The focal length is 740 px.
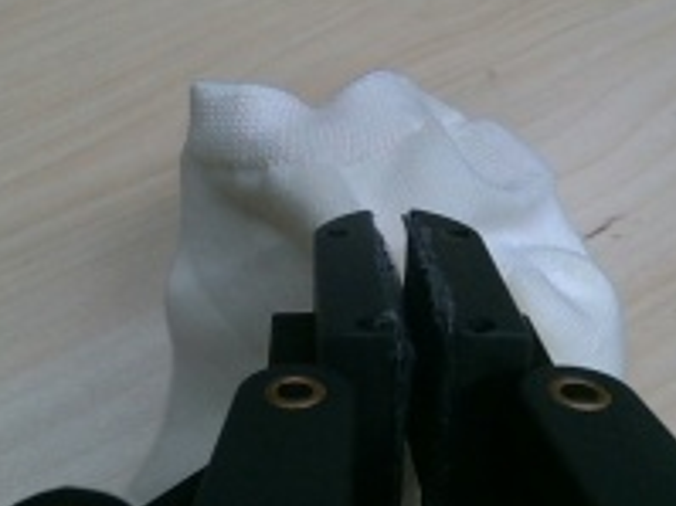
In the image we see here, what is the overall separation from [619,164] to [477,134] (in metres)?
0.062

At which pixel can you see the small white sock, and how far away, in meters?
(388, 181), 0.121 meters

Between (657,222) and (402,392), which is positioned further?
(657,222)

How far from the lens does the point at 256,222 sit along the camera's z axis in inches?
4.73

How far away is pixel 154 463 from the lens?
0.142m

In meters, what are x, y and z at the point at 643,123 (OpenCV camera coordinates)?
(0.082, -0.035, 0.199)

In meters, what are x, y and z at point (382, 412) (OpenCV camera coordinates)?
(0.005, 0.017, 0.079)

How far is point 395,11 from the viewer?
212mm

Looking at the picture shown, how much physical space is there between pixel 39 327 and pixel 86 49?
0.268 ft

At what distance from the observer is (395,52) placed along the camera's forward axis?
0.673 feet

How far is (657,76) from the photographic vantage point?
0.677 feet

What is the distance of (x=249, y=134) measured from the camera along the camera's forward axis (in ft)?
0.370

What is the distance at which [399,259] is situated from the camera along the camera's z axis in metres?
0.111

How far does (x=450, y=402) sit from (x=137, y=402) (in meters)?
0.097

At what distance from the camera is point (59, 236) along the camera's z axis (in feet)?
0.570

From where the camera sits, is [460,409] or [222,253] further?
[222,253]

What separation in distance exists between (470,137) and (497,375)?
0.079m

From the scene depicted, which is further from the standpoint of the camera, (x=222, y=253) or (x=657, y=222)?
(x=657, y=222)
